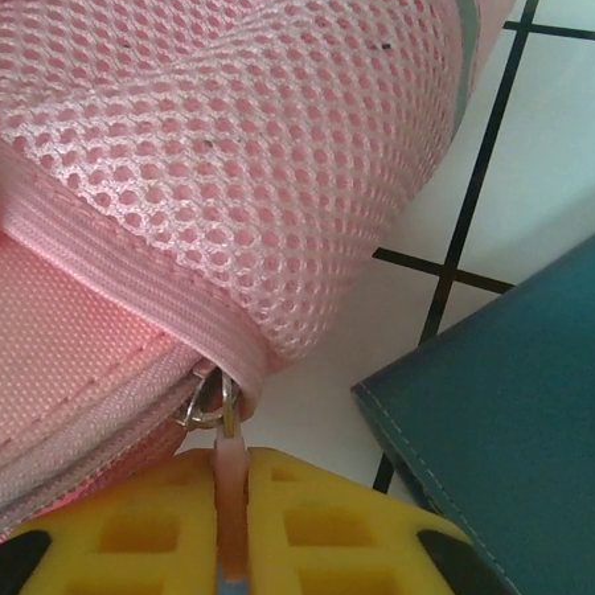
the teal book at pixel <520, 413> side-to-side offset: 7 centimetres to the right.
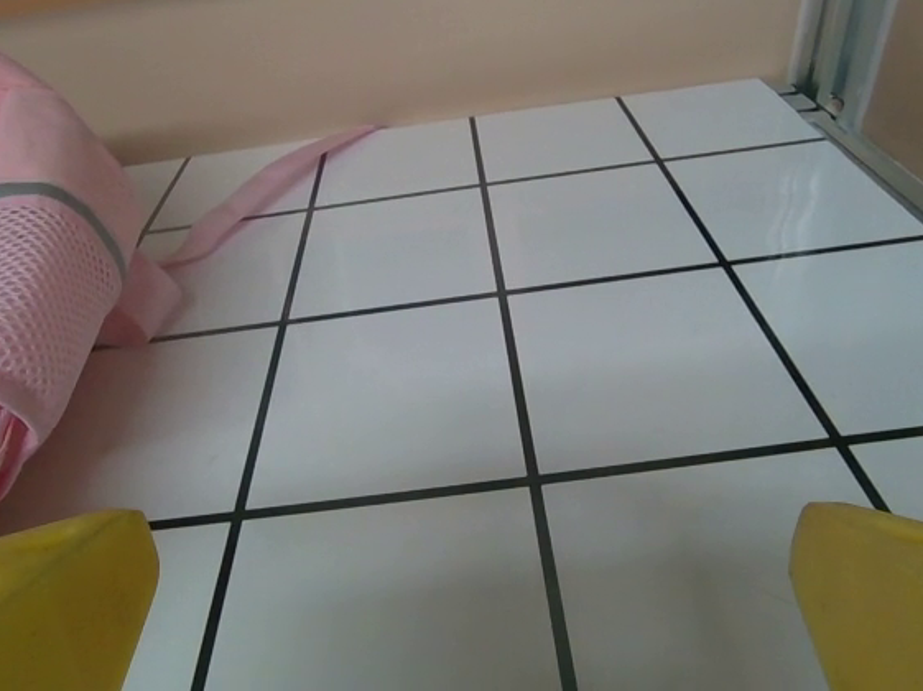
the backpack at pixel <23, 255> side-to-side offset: 14 centimetres to the left.
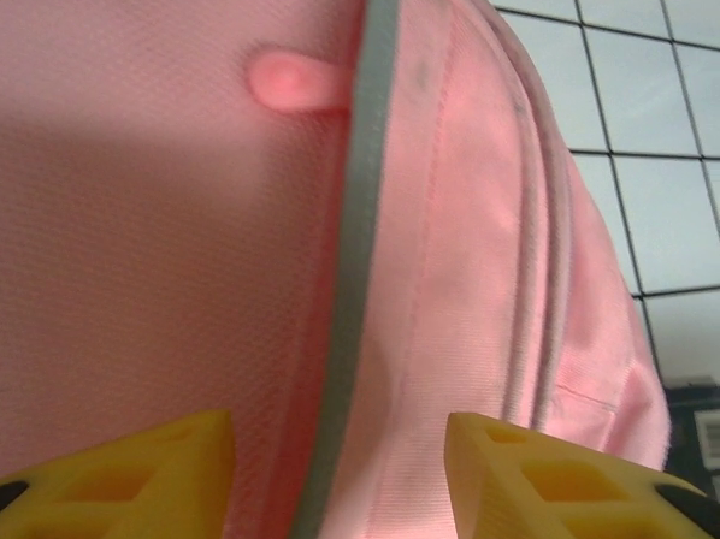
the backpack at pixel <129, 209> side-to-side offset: 4 centimetres to the left.
